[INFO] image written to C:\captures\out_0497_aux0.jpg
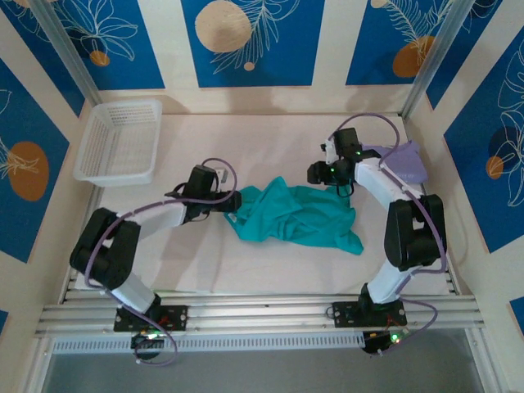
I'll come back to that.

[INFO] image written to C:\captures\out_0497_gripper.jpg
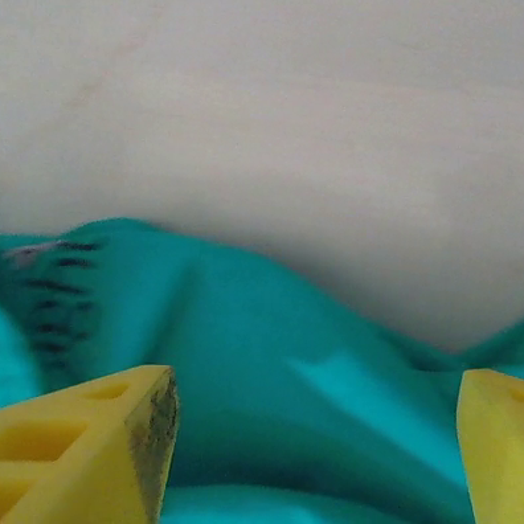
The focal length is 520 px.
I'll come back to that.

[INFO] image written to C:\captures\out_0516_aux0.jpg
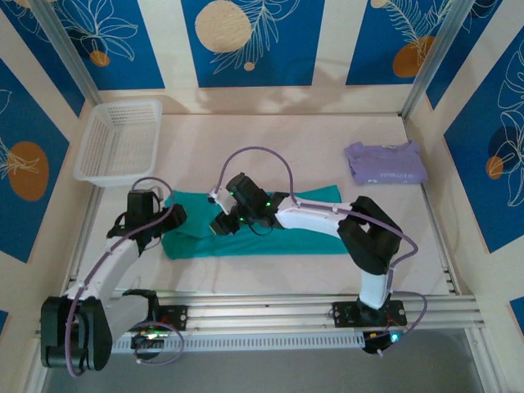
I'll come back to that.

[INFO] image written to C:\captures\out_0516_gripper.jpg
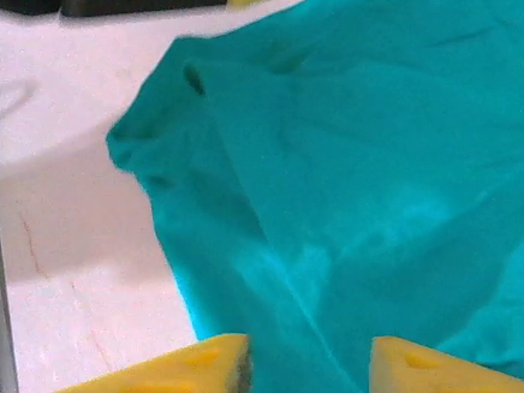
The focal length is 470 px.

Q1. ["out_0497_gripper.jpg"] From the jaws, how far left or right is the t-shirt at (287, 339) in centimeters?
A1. left by 0.9 cm

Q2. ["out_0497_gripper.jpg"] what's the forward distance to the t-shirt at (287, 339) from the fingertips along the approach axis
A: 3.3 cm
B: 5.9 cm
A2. B

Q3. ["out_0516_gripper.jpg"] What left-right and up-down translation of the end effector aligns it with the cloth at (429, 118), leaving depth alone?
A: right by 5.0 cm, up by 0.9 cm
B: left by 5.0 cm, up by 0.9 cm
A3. A

